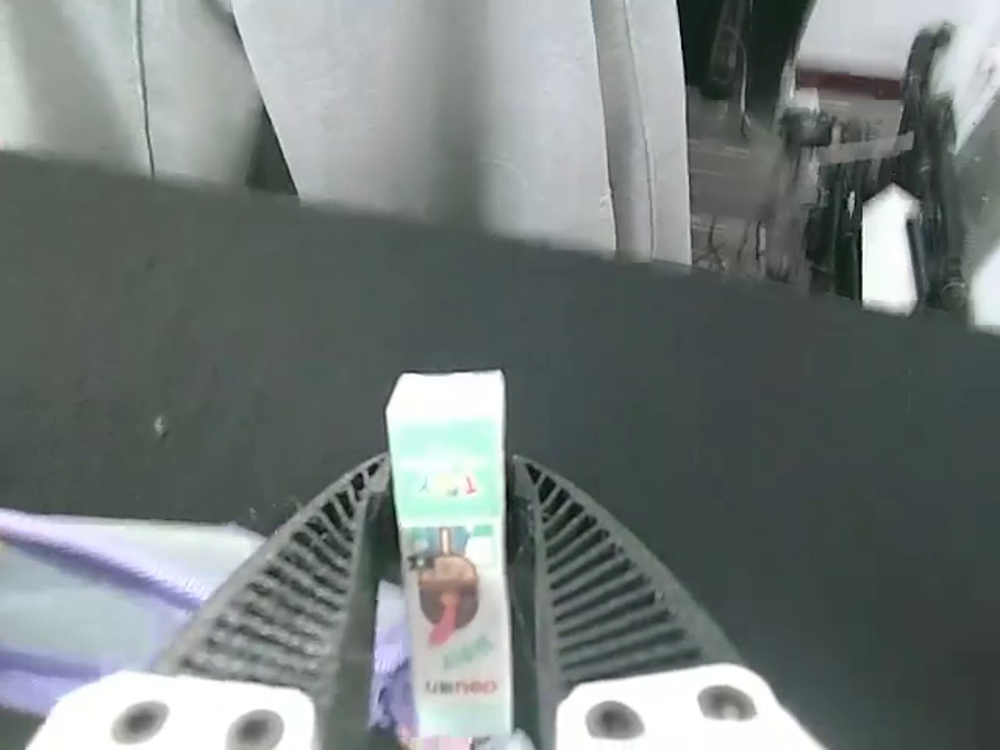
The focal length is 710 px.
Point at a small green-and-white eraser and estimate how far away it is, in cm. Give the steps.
Position in the image: (447, 414)
Edges: (402, 556), (503, 554)
Size in the image = √((503 - 402)² + (556 - 554)²) = 101 px
Physical size ≈ 1.8 cm
Distance from the camera = focal length × physical size / size in the image = 710 × 1.8 / 101 = 12.7 cm
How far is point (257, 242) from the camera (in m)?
0.48
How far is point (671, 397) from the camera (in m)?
0.40
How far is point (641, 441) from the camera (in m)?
0.39
